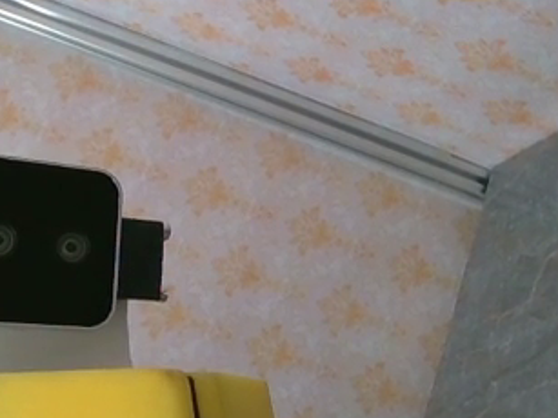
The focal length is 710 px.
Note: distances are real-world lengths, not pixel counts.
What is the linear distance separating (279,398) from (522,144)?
0.37 meters

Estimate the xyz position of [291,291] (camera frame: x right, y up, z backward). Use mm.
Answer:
(13, -92, -784)

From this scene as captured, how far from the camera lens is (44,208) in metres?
0.18

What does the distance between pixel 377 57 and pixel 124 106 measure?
0.29 metres

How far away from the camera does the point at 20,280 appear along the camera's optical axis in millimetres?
173

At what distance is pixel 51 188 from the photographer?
0.18 metres

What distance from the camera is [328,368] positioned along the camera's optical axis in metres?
0.77

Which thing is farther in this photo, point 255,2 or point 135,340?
point 135,340

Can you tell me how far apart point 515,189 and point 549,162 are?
0.178 ft

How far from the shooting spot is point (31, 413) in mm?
97

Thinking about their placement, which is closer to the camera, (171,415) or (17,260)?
(171,415)

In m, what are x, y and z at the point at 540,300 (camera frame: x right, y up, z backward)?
(0.209, -0.075, -0.581)

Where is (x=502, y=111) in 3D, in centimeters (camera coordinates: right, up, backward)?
(21.2, 9.1, -70.0)

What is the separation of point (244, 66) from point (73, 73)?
0.19 m

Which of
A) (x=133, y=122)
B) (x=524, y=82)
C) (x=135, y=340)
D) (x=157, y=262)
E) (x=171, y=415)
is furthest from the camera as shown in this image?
(x=133, y=122)

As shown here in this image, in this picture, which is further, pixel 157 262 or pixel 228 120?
pixel 228 120

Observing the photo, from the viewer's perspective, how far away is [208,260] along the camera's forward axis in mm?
773

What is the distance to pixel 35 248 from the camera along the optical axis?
17.6 cm

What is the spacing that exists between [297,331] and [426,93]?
28.2cm

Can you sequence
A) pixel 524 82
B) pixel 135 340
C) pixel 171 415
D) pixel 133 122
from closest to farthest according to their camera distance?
pixel 171 415 → pixel 524 82 → pixel 135 340 → pixel 133 122

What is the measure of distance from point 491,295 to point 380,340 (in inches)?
6.34

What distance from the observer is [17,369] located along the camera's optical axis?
17.3 centimetres

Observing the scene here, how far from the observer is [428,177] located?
82.6cm
